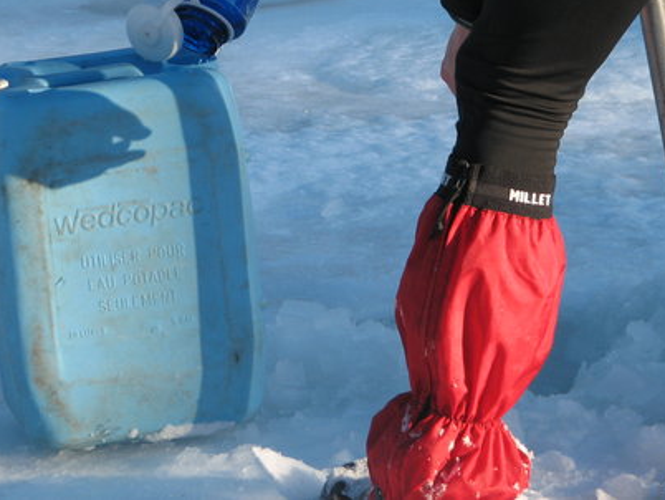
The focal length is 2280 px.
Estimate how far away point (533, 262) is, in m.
1.91
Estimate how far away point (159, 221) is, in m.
2.31
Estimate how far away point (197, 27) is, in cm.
236.9
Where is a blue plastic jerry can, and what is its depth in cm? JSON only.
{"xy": [116, 249], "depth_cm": 230.6}
